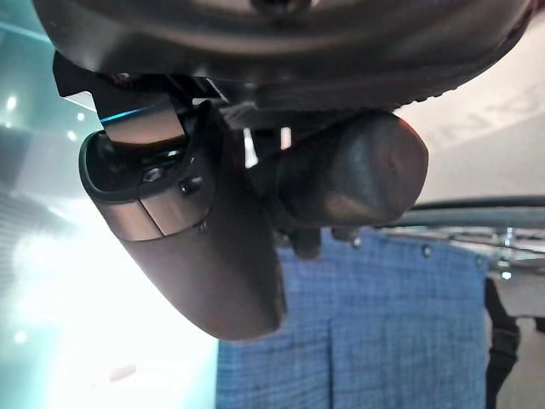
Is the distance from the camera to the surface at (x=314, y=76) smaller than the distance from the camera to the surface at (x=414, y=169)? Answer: yes
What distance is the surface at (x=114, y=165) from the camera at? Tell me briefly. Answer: Estimated at 2.5 inches.
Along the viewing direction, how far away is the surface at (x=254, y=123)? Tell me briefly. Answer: Somewhere near 3.4 inches.
